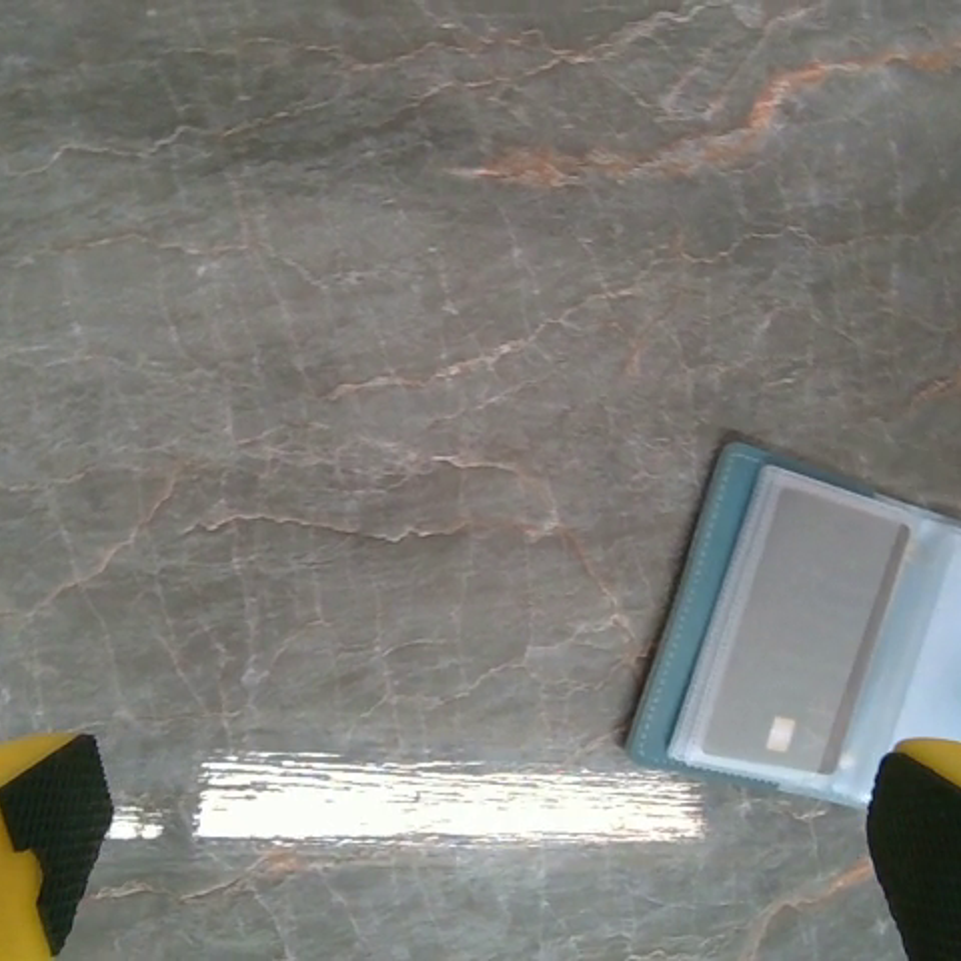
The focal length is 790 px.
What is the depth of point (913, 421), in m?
0.259
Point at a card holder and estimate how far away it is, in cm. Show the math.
Pixel: (845, 621)
Endpoints: (817, 796), (911, 504)
Apparent size = √((911 - 817)² + (796 - 504)²) = 307 px
Physical size ≈ 10.1 cm
Distance = focal length · physical size / apparent size = 790 · 10.1 / 307 = 26.0 cm
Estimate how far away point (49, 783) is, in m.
0.082
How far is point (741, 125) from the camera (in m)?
0.233
